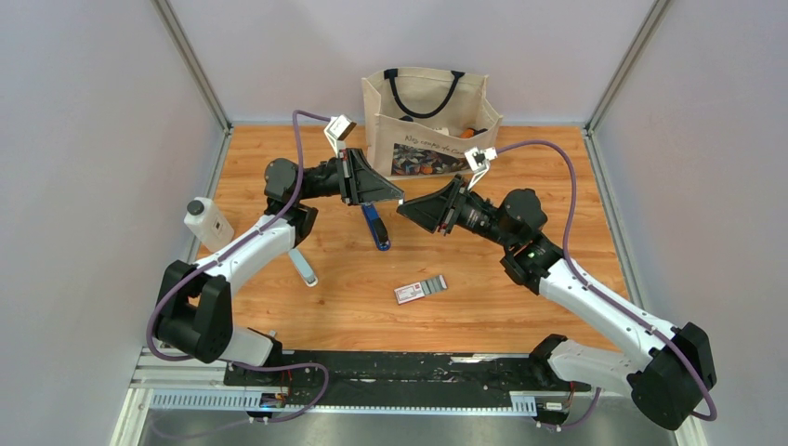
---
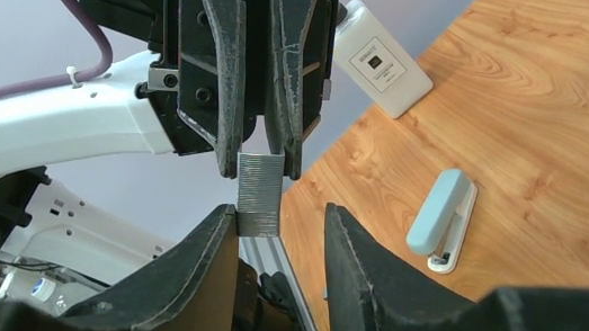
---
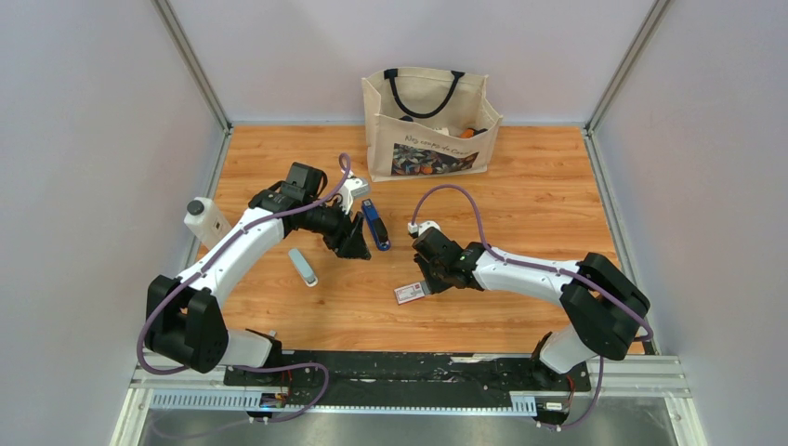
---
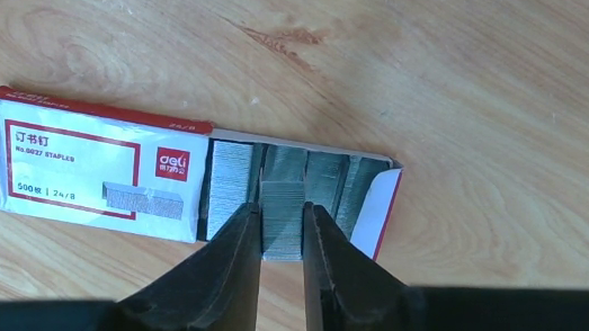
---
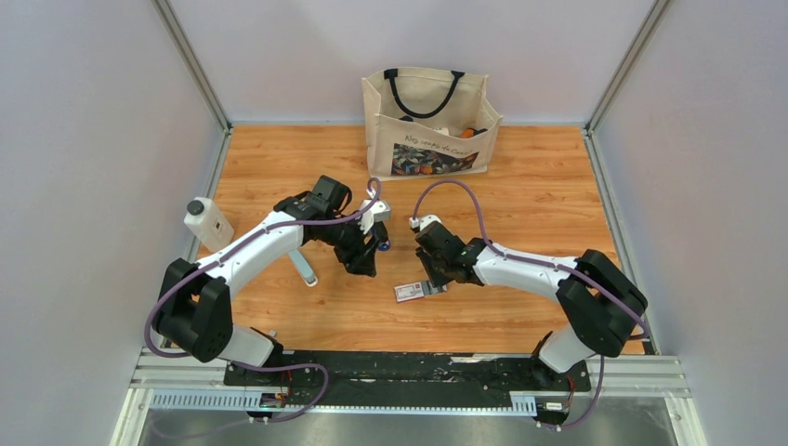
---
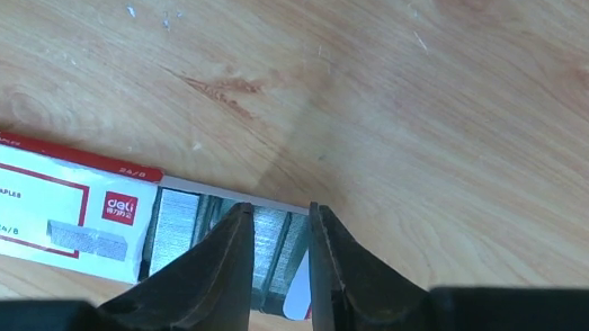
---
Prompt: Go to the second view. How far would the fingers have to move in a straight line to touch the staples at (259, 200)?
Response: The staples at (259, 200) are located 0.6 inches from the end effector's fingertips.

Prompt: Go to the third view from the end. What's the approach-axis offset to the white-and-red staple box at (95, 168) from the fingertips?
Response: Along where the gripper points, the separation between its tips and the white-and-red staple box at (95, 168) is 0.5 inches.

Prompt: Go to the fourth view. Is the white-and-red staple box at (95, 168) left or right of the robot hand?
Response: The white-and-red staple box at (95, 168) lies to the gripper's left.

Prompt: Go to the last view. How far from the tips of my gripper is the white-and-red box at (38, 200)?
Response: Distance from the fingertips to the white-and-red box at (38, 200): 2.7 inches.

